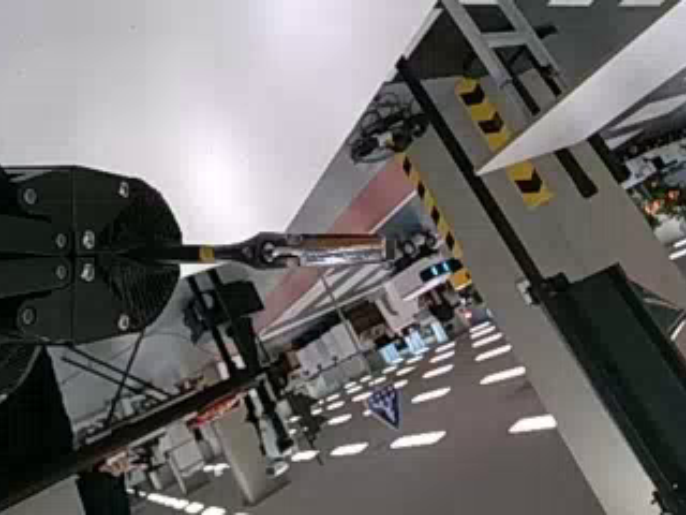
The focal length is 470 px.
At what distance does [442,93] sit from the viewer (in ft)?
8.482

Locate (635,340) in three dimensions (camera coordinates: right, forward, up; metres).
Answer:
(0.968, 1.568, -0.274)

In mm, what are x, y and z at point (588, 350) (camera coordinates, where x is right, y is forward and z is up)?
(835, 1612, -319)

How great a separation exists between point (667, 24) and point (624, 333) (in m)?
1.019

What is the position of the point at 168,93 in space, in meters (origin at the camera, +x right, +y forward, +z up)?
(-0.157, 0.408, 0.147)

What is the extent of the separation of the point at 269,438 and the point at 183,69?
3827 millimetres

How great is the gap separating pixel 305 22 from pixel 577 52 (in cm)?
316.9

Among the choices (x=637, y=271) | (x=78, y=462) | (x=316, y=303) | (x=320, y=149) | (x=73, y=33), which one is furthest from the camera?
(x=316, y=303)

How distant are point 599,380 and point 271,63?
158.7 centimetres

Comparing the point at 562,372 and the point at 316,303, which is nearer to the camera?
the point at 562,372

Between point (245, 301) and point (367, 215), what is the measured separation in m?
1.474

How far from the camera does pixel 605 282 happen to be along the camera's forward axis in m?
1.600

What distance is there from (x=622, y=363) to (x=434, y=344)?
9.496m

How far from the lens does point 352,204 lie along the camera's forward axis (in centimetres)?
425.8

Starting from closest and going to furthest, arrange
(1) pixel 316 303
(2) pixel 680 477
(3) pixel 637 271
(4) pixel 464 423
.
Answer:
(2) pixel 680 477 < (3) pixel 637 271 < (4) pixel 464 423 < (1) pixel 316 303

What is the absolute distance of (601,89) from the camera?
1.120 meters

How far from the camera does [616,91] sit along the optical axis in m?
1.197

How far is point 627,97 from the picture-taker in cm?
131.9

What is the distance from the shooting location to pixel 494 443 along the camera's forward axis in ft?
16.576

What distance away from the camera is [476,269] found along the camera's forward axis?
2822 millimetres

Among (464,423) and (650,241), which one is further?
(464,423)

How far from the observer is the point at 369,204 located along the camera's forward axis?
13.983 feet

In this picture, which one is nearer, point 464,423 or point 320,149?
point 320,149
